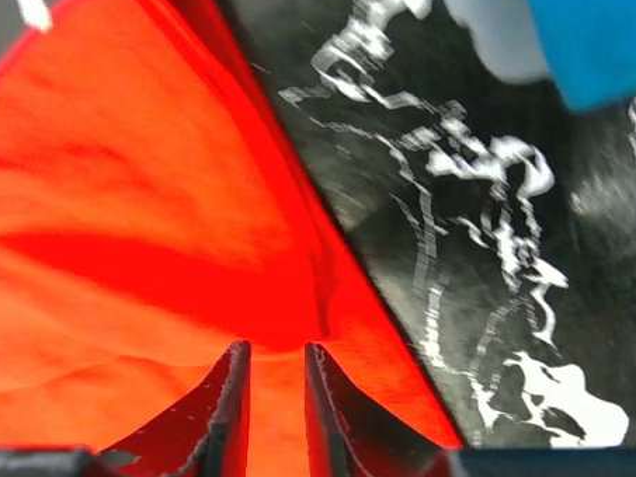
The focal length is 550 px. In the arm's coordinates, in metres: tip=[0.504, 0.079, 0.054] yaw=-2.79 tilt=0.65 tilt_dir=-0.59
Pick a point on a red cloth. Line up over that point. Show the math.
Red cloth: pixel (113, 219)
Where the gripper would land: (323, 303)
Gap right in the picture ≈ -0.082 m
Gap up in the picture ≈ 0.021 m
Picture right, in the arm's axes = (cos(yaw), sin(yaw)) = (cos(-2.79), sin(-2.79)) = (-0.939, -0.344)
Picture up, in the arm's axes = (-sin(yaw), cos(yaw)) = (0.344, -0.939)
Move = gap right * picture right + gap up * picture up = -0.082 * (-0.939, -0.344) + 0.021 * (0.344, -0.939) = (0.084, 0.008) m
Target = tip + move = (0.504, 0.079) + (0.084, 0.008) = (0.588, 0.087) m
Length of the move = sqrt(0.084^2 + 0.008^2) = 0.084 m
Lined up to begin with (within 0.02 m)? 0.084 >= 0.02, so no
